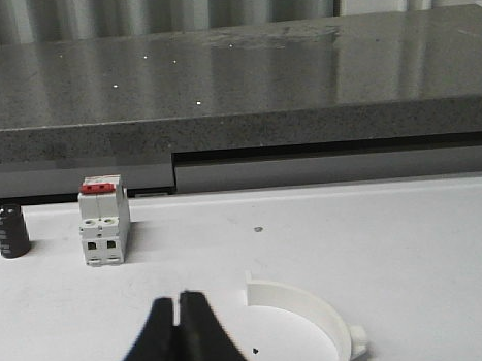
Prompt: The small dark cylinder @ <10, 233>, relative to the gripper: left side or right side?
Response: left

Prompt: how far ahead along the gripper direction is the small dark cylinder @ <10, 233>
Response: 34.4cm

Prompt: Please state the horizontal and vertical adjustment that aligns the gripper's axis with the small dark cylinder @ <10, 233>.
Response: left by 16.2cm, then down by 13.4cm

